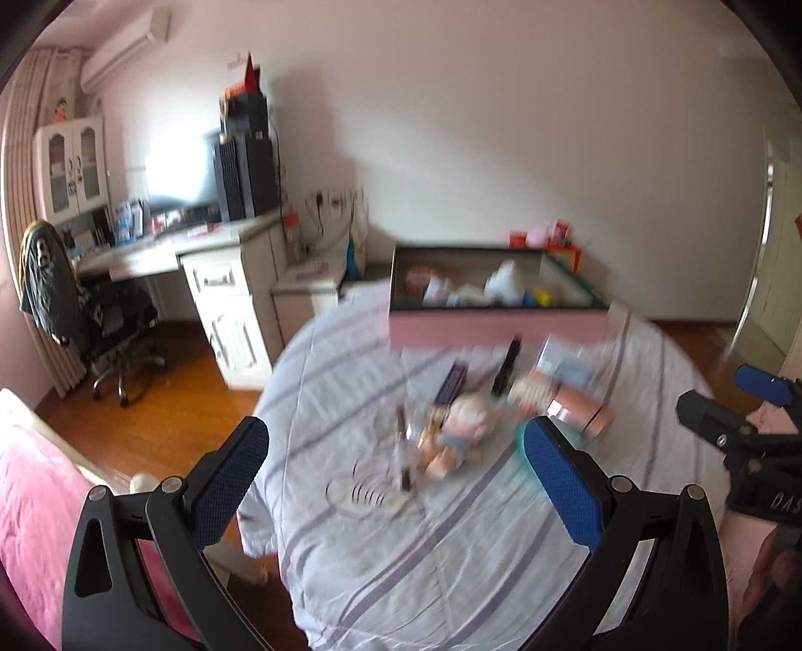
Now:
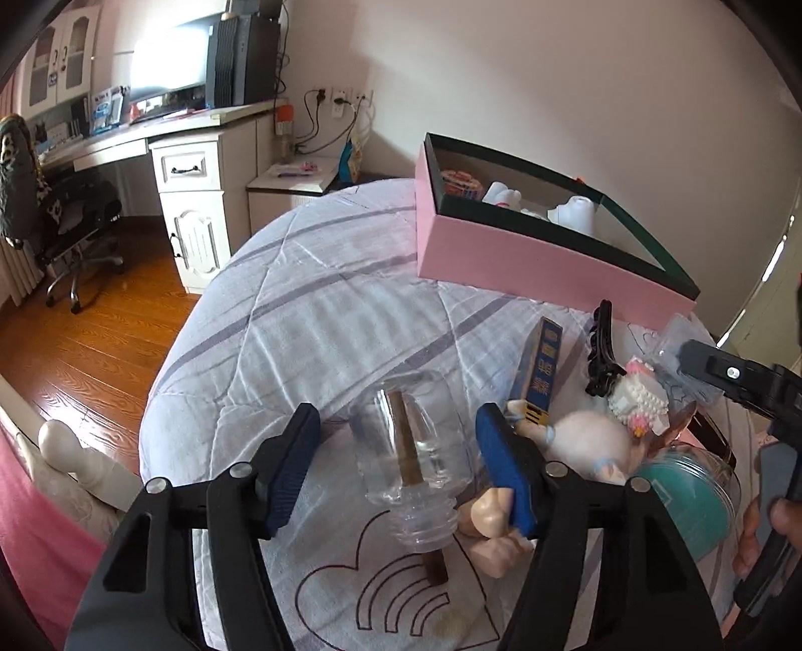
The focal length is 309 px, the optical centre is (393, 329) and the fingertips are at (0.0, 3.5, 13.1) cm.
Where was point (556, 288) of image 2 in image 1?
[483, 335]
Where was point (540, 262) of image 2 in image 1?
[466, 324]
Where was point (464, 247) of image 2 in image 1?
[413, 327]
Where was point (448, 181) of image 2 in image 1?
[410, 278]
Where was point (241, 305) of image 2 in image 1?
[295, 377]
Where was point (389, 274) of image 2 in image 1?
[372, 350]
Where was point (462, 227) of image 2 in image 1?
[408, 316]
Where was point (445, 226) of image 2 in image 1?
[396, 319]
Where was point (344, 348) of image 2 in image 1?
[349, 391]
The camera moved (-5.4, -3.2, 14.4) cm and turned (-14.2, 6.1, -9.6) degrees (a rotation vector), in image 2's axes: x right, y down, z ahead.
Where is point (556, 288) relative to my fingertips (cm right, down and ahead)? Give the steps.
Same point in image 1: (483, 335)
Lens distortion: too large to triangulate
Depth by eye ≈ 20.0 cm
Right of the camera ≈ 11.8 cm
Down from the camera ≈ -3.0 cm
Offset = (right, down, depth) - fingertips = (11.8, -3.0, 20.0) - (0.0, 3.5, 13.1) = (11.8, -6.5, 6.9) cm
Between the fingers? no
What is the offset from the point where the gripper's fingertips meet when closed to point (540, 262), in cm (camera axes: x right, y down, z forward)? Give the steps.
Same point in image 1: (466, 324)
Lens distortion: too large to triangulate
Depth by eye ≈ 18.7 cm
Right of the camera ≈ 9.8 cm
Down from the camera ≈ -4.5 cm
Offset = (right, down, depth) - fingertips = (9.8, -4.5, 18.7) - (0.0, 3.5, 13.1) = (9.8, -8.0, 5.6) cm
Between the fingers? no
